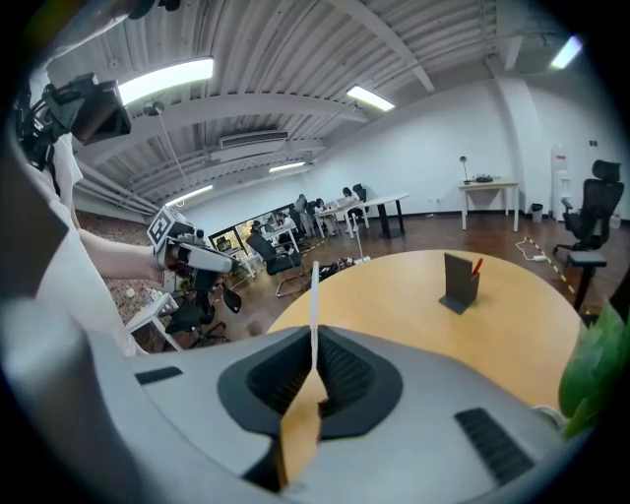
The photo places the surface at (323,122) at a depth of 3.1 m.
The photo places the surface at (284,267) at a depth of 2.0 m.
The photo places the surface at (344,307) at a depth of 0.5 m.
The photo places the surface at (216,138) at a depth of 2.1 m.
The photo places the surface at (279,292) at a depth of 2.3 m.
